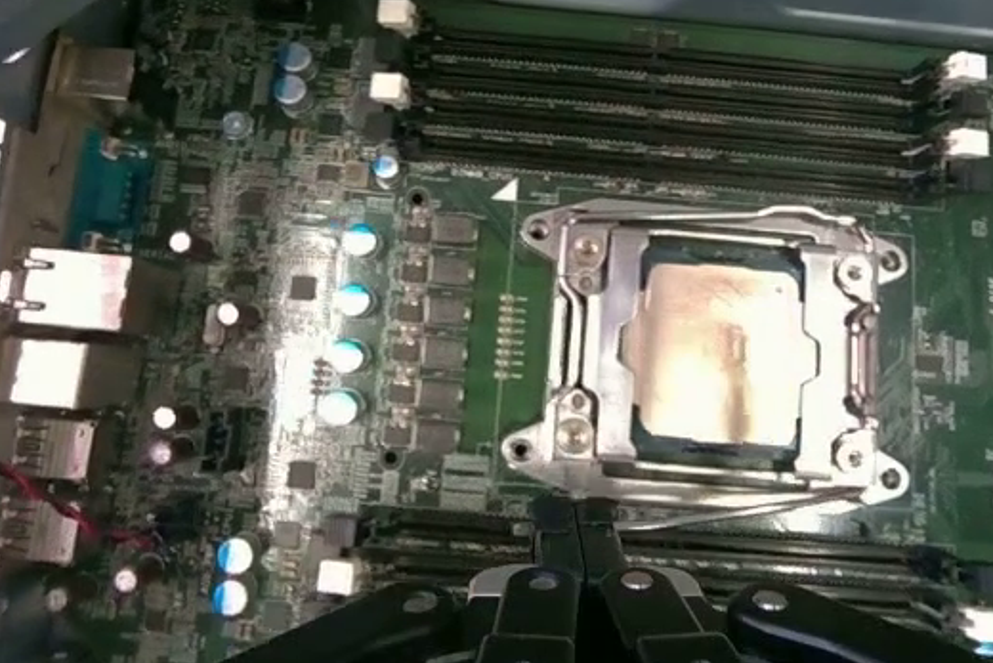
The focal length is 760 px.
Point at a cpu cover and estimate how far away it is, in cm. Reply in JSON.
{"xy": [591, 327], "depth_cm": 18.9}
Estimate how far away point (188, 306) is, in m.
0.19
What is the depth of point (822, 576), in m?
0.18
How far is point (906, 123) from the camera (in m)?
0.20
